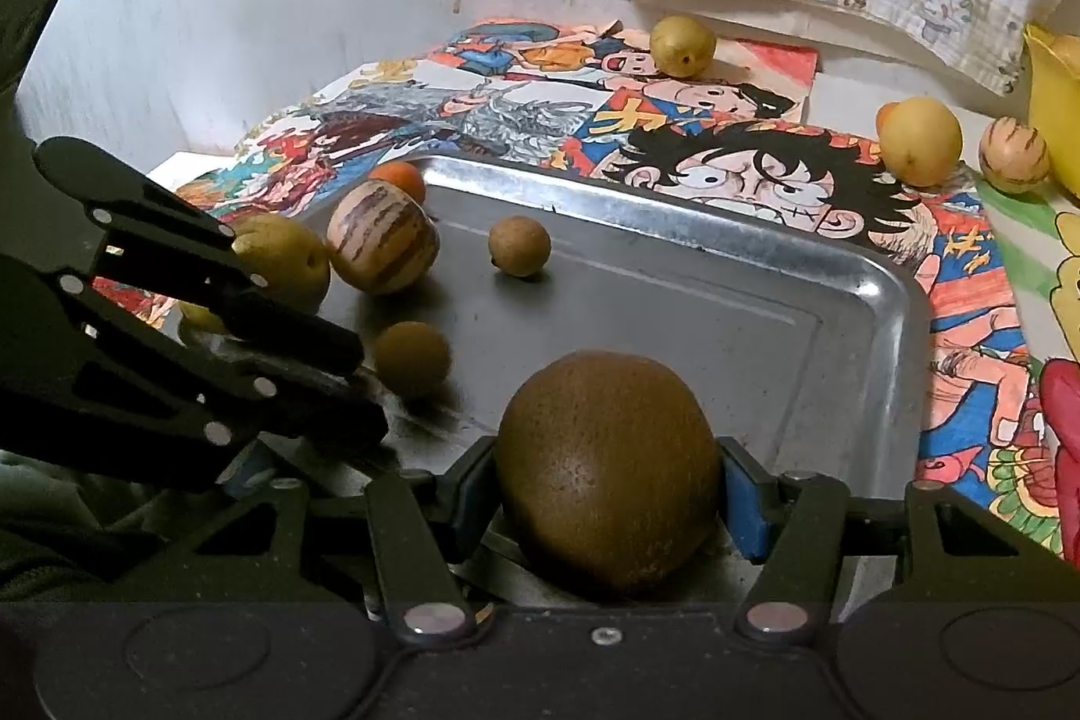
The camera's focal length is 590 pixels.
To grasp the large brown kiwi @ [607, 453], the gripper must open about 4.7 centimetres.
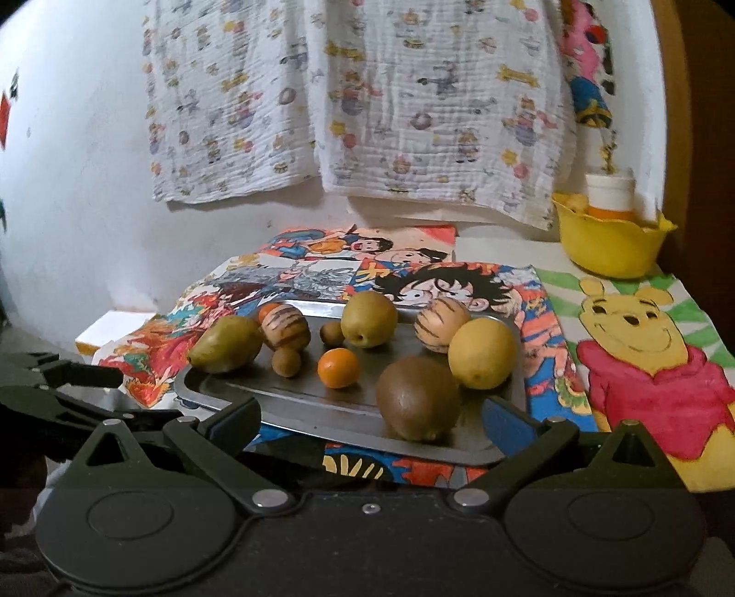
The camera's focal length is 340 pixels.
To grasp the kiwi @ [417, 390], the gripper must open about 5.7 centimetres.
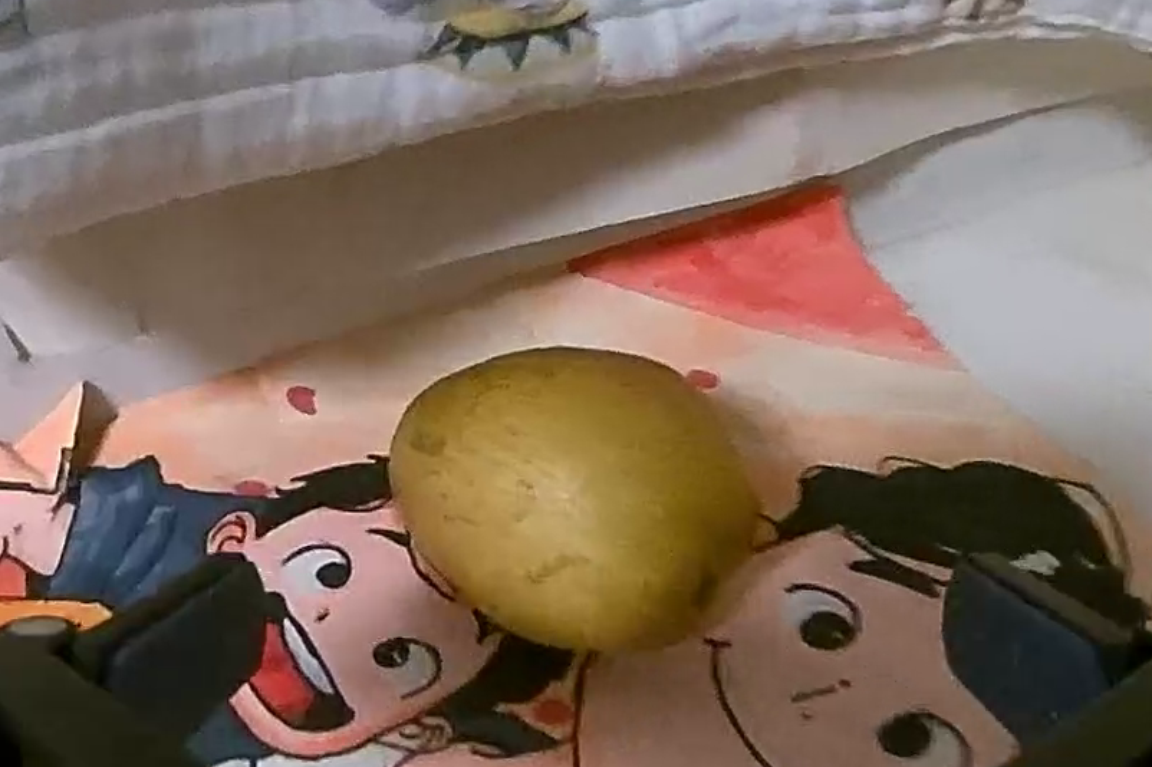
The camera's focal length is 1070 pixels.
To grasp the yellow fruit @ [566, 486], the gripper must open about 5.7 centimetres.
